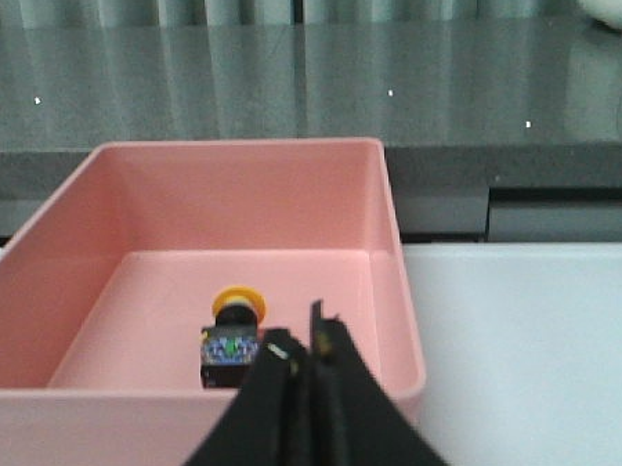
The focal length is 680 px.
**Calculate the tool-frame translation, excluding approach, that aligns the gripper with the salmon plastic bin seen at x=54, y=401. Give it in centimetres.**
11 centimetres to the left, 12 centimetres down.

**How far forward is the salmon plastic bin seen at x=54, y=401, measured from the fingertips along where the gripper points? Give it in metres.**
About 0.15 metres.

